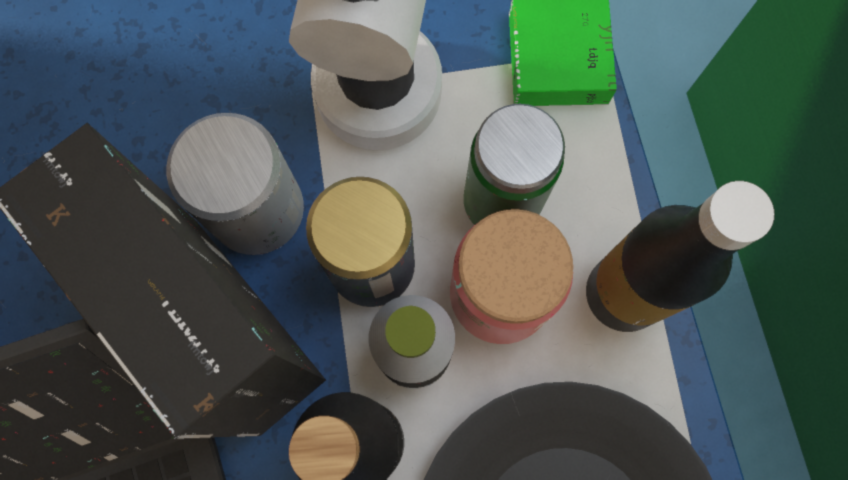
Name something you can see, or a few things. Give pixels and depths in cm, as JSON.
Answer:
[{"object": "bottle", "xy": [676, 257], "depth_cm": 43.4}]

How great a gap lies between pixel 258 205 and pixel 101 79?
234 millimetres

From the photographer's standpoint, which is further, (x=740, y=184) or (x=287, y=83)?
(x=287, y=83)

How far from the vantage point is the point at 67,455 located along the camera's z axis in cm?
52.8

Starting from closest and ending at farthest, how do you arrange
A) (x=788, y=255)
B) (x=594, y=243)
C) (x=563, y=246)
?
(x=563, y=246) → (x=594, y=243) → (x=788, y=255)

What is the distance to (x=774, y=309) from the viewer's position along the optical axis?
4.121 feet

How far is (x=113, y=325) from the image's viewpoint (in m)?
0.395

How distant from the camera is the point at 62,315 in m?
0.603

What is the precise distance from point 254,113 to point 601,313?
0.313m

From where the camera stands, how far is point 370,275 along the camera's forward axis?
19.19 inches

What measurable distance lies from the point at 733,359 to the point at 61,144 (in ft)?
3.784

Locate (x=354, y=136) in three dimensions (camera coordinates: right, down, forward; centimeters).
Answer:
(-5.3, -7.9, 60.6)

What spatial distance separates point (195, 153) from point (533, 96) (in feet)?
0.859

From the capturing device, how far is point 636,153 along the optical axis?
2.070ft

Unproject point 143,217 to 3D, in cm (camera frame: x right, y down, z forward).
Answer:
(-14.4, -1.2, 40.8)

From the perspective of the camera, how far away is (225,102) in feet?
2.108

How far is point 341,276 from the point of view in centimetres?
48.9
